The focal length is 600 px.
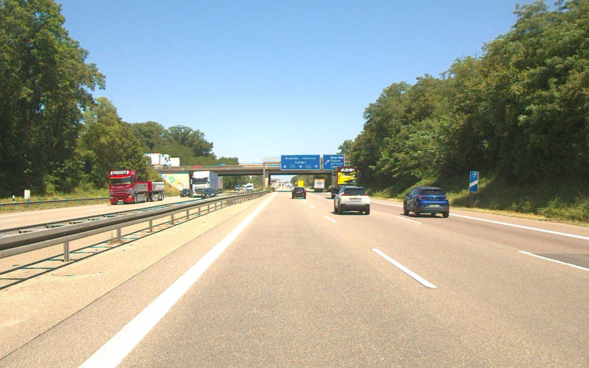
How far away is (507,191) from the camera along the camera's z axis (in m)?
46.0

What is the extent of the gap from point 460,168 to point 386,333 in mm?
62500

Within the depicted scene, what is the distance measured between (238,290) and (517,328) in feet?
13.3

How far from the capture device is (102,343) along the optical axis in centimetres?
601

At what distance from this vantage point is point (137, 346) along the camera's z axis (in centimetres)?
595

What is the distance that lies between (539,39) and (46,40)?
58570mm

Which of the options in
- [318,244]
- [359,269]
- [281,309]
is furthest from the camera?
[318,244]

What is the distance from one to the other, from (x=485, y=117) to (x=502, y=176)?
4957 millimetres

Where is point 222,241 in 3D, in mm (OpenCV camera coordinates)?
(-2042, 1550, 17182)

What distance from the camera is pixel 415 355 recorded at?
5644mm

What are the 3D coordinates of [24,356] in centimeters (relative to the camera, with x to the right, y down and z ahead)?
(-249, 152, 560)

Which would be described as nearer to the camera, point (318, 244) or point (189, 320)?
point (189, 320)

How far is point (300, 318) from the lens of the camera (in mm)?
7126

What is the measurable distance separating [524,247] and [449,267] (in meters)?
5.43

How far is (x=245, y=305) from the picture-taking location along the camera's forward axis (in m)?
8.03

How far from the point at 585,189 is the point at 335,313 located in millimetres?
32262

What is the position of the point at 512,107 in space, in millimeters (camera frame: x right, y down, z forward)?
(16461, -5493, 45401)

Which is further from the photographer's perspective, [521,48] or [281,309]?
[521,48]

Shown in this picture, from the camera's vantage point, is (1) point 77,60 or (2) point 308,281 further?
(1) point 77,60

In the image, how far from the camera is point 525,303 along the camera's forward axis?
821 cm

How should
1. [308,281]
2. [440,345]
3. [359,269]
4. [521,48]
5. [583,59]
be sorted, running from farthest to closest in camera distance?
[521,48] > [583,59] > [359,269] > [308,281] > [440,345]

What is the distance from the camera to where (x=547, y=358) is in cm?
551

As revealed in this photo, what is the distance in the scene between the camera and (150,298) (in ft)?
27.8
